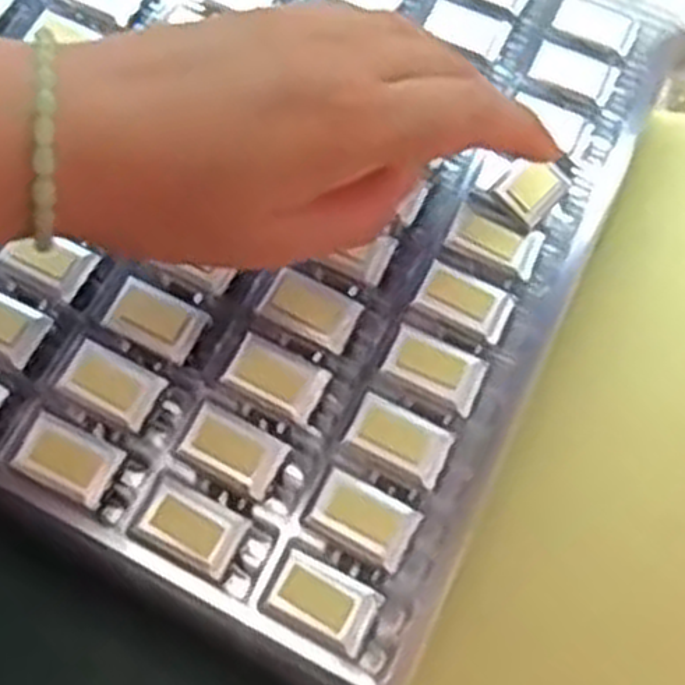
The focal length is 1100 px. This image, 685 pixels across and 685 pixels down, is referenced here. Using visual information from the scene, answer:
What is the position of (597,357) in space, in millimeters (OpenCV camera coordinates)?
(90, 4, 407)

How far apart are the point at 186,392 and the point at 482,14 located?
18.8 centimetres

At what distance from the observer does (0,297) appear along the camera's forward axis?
349 mm

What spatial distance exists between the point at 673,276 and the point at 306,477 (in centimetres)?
16.1

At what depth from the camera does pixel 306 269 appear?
0.361 meters

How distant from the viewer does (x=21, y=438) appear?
333 mm

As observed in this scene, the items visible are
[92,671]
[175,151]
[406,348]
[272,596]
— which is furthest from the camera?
[92,671]

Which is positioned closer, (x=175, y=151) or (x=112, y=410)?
(x=175, y=151)

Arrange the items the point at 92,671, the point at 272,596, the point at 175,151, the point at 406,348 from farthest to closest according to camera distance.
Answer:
1. the point at 92,671
2. the point at 406,348
3. the point at 272,596
4. the point at 175,151

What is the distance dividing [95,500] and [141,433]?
0.078 feet

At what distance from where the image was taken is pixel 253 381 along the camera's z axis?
1.146 ft

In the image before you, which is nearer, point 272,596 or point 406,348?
point 272,596

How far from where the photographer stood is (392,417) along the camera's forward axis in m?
0.346

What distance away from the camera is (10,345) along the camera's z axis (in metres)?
0.345

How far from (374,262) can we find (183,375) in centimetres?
7.4

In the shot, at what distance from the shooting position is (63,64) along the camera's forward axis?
11.27 inches

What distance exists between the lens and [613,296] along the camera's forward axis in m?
0.415

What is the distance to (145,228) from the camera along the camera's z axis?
29.8 centimetres

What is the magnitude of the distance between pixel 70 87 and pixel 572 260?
7.30 inches

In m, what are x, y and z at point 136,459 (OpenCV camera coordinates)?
(-0.063, 0.035, 0.335)

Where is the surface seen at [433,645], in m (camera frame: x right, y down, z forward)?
(0.029, 0.100, 0.390)

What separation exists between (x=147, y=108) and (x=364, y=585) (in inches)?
5.86
